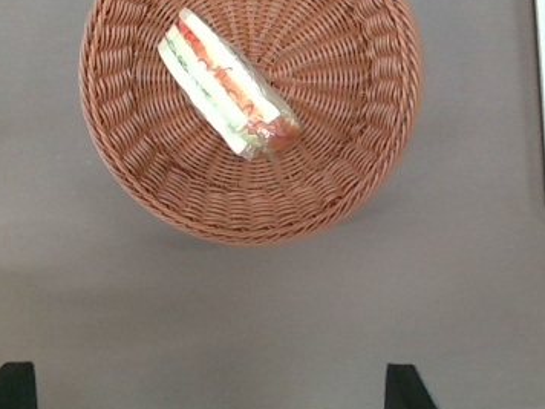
* **point (288, 336) vs point (97, 60) nearer:** point (97, 60)
* **camera range to point (2, 310):** 63 cm
* **est. distance point (166, 282) to point (138, 52):** 24 cm
* **range to point (366, 58):** 54 cm
